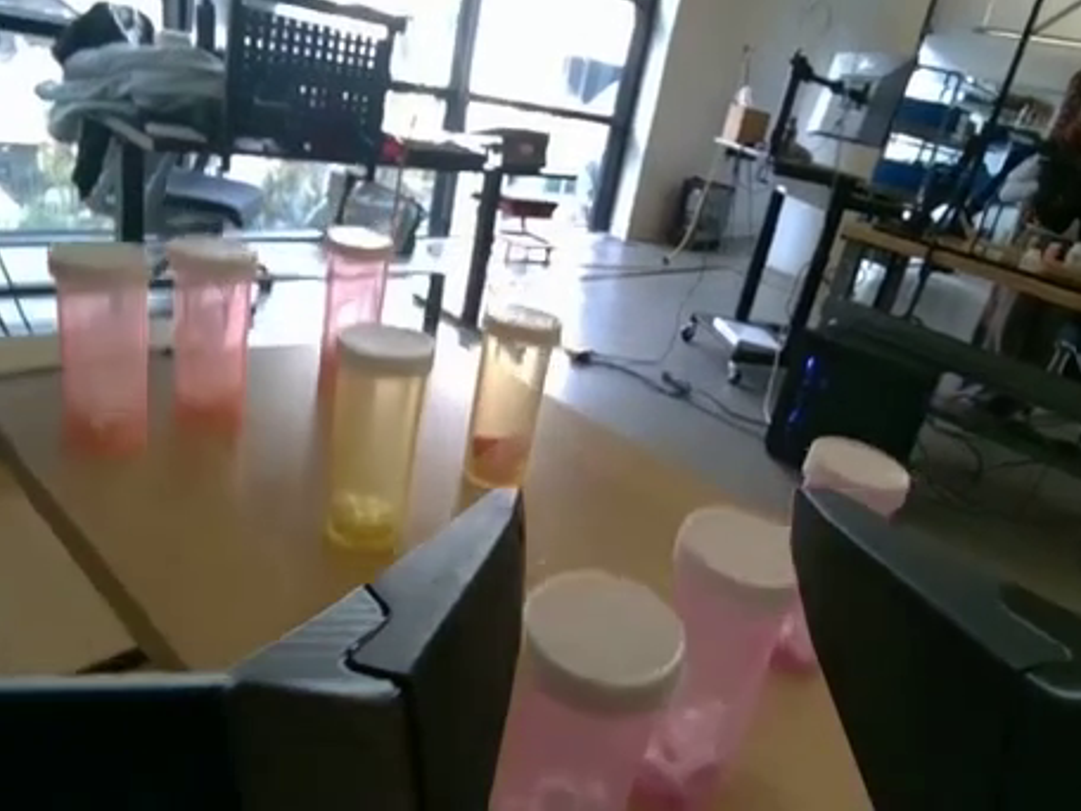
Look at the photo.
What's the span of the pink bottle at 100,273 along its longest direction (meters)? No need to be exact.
About 0.06 m, I think.
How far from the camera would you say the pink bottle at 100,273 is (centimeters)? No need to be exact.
Estimated at 22 cm.
